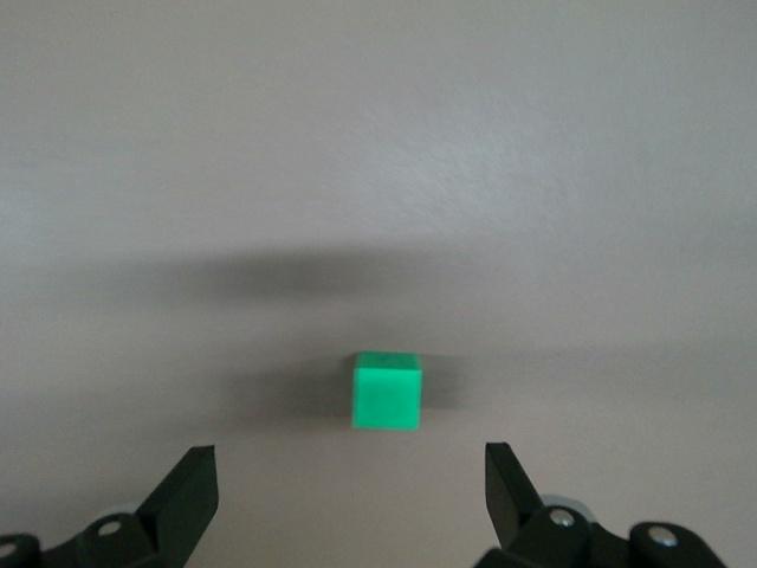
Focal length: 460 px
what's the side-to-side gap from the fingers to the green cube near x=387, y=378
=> 1.5cm to the right.
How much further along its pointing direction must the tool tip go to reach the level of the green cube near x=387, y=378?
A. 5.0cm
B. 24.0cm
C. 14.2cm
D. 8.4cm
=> D
